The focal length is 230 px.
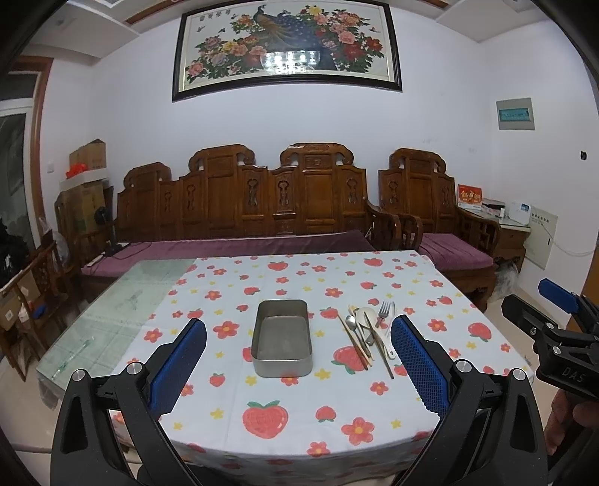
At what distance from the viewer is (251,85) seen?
134.6 cm

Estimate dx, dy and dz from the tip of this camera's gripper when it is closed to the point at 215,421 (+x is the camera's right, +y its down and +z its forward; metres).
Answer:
(-0.150, 0.264, 0.180)

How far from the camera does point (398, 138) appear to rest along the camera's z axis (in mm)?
1496

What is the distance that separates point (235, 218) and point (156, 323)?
1144mm

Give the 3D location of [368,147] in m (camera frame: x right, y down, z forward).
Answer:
(0.516, -0.795, 1.529)

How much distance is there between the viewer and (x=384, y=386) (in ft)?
1.241

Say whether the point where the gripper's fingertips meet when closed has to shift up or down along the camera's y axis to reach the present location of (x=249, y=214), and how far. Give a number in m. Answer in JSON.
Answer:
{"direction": "up", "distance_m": 0.319}

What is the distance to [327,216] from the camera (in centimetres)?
160.3

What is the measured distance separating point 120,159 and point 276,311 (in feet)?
6.819

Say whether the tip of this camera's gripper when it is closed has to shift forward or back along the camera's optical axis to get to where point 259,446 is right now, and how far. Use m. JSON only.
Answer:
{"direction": "forward", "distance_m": 0.142}

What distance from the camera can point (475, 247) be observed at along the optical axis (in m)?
1.306

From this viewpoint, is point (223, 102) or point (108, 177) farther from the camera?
point (108, 177)

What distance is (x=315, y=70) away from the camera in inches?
51.39

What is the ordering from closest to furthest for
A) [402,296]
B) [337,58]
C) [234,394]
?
[234,394]
[402,296]
[337,58]

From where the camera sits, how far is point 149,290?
0.725 m

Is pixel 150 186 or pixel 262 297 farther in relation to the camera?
pixel 150 186

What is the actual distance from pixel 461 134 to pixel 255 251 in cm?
196.6

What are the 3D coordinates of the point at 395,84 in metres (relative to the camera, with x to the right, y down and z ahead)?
(0.749, -1.328, 1.317)

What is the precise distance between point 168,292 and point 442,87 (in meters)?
2.390

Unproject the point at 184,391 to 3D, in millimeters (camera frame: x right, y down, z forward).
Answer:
(-232, 279, 364)

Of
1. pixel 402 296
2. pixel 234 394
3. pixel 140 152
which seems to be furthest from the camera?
pixel 140 152

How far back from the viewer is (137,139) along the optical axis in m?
1.449

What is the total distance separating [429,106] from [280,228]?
1608 mm

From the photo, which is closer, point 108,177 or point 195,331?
point 195,331

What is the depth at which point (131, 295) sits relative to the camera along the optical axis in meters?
0.686

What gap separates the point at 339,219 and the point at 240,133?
0.973 metres

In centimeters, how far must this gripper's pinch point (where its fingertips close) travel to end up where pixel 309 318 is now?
49.0
